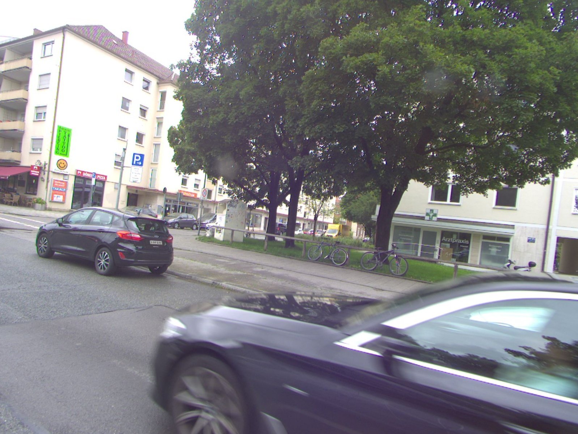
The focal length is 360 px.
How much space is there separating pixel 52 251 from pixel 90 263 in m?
0.97

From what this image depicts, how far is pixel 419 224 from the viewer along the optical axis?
25999 millimetres

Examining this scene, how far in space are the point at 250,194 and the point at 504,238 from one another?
17.2 meters

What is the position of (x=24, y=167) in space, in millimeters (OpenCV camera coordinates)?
(-23274, -4143, 30844)

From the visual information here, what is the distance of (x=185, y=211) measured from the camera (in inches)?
1746

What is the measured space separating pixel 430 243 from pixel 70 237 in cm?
2378

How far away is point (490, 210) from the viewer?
2475cm

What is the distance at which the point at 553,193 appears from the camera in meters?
23.1

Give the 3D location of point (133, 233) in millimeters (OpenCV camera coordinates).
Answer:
(-3422, 355, 7766)

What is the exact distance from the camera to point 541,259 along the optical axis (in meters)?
23.2

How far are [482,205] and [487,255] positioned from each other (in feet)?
10.8

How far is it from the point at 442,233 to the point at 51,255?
79.4 ft

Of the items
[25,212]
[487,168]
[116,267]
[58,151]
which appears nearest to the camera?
[116,267]

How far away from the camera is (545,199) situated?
23.4 meters

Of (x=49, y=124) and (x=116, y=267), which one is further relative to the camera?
(x=49, y=124)

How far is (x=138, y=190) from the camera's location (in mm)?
37097

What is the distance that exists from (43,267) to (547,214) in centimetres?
2690

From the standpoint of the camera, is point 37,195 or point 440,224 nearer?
point 440,224

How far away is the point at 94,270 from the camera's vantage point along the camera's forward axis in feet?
27.0

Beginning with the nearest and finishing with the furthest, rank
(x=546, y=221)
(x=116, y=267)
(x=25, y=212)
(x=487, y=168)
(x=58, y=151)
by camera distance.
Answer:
(x=116, y=267)
(x=487, y=168)
(x=546, y=221)
(x=25, y=212)
(x=58, y=151)

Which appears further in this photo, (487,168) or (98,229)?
(487,168)

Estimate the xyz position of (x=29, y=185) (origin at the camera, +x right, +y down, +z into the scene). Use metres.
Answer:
(-23.29, -2.70, 31.37)

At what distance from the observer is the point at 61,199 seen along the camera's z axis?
30.3m
